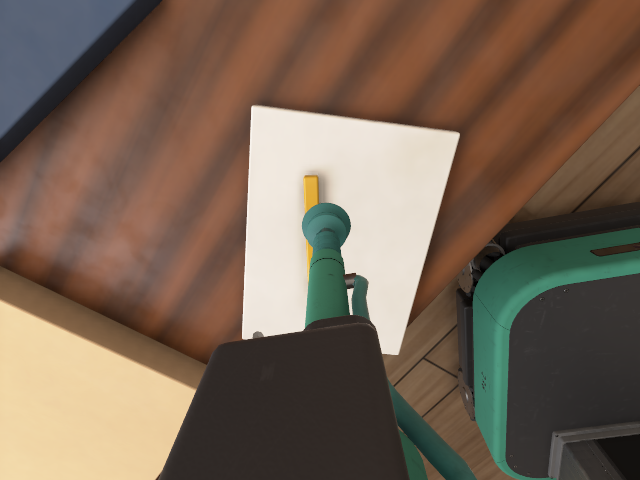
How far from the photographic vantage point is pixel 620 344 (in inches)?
23.87

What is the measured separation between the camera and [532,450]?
0.720 m

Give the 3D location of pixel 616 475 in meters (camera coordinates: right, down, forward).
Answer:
(0.531, 0.422, 0.616)

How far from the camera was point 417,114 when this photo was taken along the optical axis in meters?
0.268

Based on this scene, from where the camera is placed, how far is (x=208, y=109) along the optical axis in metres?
0.267

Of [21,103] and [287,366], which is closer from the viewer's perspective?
[287,366]

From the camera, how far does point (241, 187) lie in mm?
292

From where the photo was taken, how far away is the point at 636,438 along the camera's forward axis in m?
0.664

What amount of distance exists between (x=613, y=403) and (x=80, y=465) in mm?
883

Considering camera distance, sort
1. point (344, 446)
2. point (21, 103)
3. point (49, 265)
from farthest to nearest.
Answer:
point (49, 265)
point (21, 103)
point (344, 446)

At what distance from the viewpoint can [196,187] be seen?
11.52 inches

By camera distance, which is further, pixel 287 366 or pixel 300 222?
pixel 300 222

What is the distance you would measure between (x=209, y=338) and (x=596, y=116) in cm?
39.5

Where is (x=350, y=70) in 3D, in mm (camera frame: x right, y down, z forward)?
(23, -126, 256)

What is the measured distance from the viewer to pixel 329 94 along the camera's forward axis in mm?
262

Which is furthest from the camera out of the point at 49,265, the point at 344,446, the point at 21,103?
the point at 49,265

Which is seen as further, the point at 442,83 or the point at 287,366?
the point at 442,83

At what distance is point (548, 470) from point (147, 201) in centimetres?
94.7

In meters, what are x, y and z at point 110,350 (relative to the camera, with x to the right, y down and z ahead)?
(-0.196, 0.103, 0.321)

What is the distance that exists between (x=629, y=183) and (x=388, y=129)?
79.8 cm

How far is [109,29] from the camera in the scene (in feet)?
0.735

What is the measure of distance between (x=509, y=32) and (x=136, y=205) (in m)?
0.322

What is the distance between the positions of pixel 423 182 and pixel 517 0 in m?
0.136
